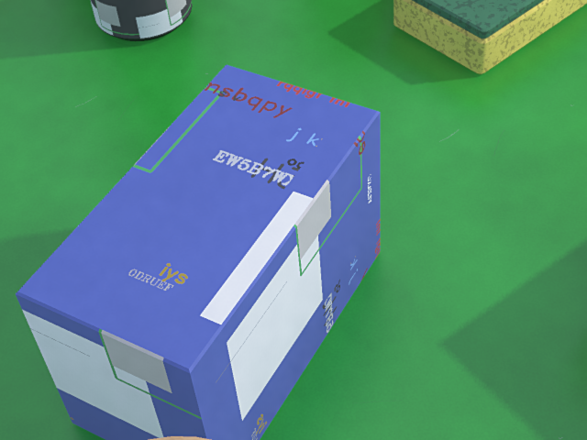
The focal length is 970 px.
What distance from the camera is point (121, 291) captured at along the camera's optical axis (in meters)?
0.302

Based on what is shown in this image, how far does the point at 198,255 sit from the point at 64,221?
14.3 cm

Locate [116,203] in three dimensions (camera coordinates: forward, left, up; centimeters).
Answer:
(32.8, 5.9, 0.5)

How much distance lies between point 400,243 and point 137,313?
0.150 m

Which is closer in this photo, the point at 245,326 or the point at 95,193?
the point at 245,326

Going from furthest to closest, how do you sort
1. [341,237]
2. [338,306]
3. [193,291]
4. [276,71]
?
[276,71] > [338,306] > [341,237] > [193,291]

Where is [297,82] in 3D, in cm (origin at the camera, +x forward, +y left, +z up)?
(48.8, -0.2, 6.9)

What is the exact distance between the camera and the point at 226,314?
0.962ft

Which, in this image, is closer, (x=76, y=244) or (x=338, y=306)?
(x=76, y=244)

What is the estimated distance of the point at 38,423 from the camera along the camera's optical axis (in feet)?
1.191

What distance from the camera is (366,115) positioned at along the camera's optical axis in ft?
1.148

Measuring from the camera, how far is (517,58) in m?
0.490

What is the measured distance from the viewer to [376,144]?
0.360 metres

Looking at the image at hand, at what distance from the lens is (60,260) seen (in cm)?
31.2

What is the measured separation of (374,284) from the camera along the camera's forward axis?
39.7 centimetres

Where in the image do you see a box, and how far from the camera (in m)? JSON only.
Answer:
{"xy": [213, 264], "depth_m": 0.307}

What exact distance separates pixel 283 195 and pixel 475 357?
104mm

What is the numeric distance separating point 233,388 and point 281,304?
33 mm
